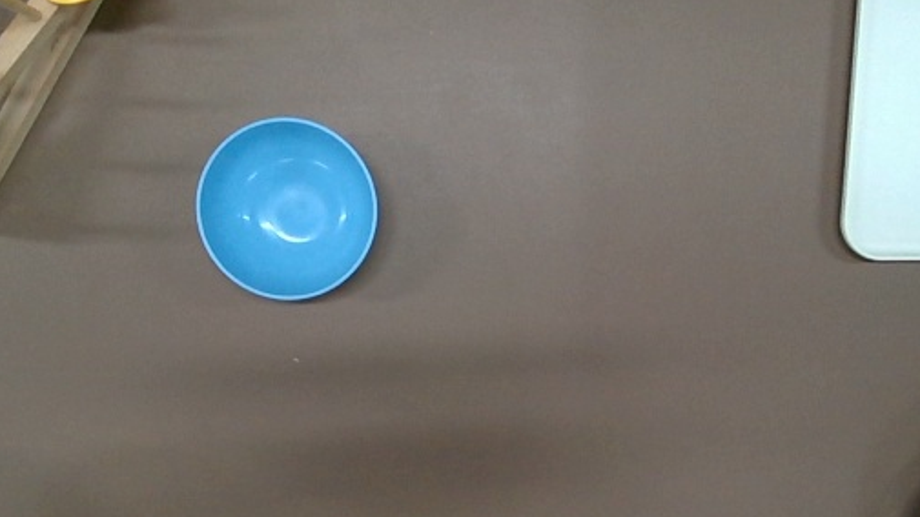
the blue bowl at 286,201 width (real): 0.13 m
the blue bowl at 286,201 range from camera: 0.56 m
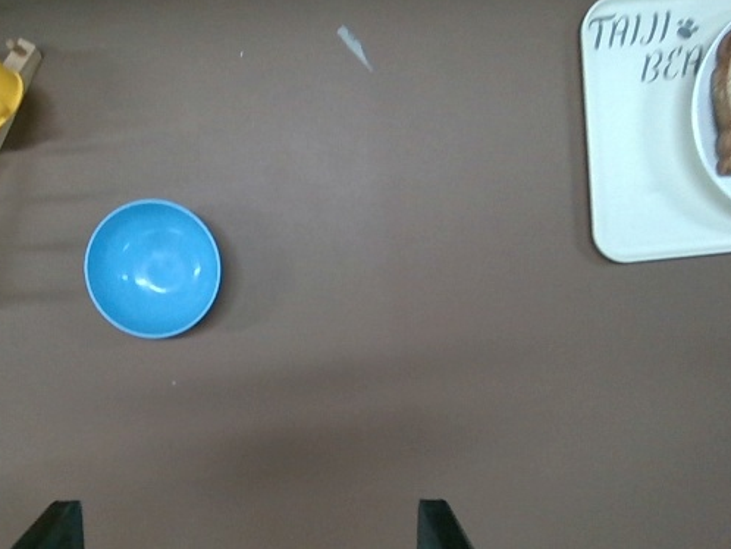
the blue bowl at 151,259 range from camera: 0.59 m
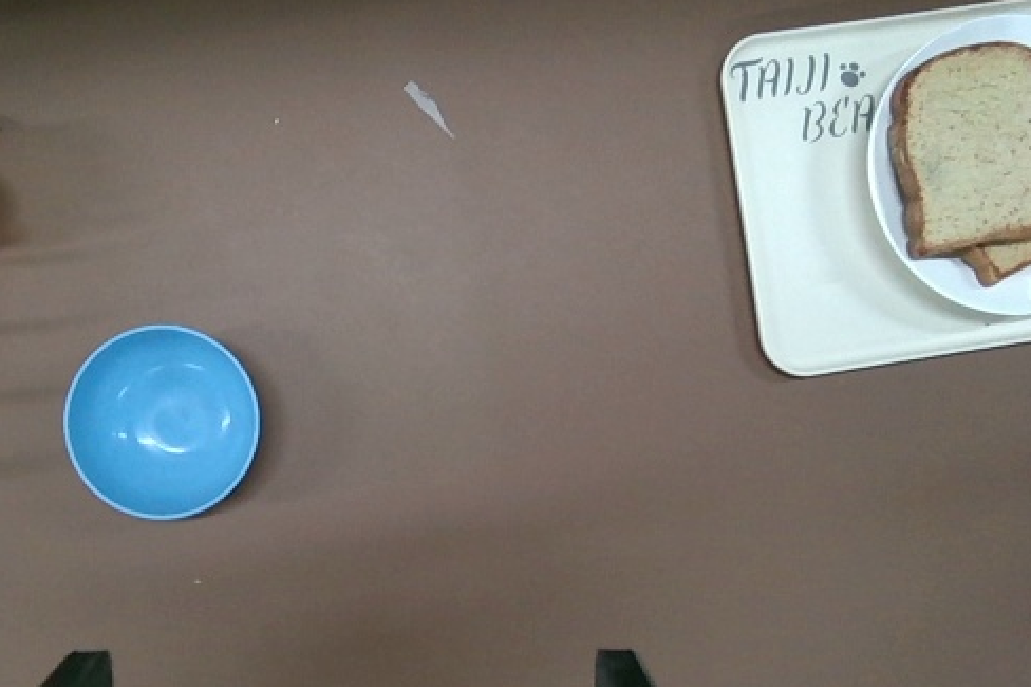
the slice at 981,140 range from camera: 0.57 m
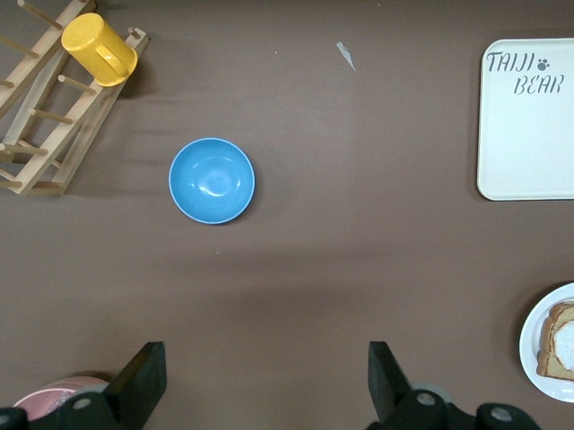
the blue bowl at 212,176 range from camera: 0.58 m
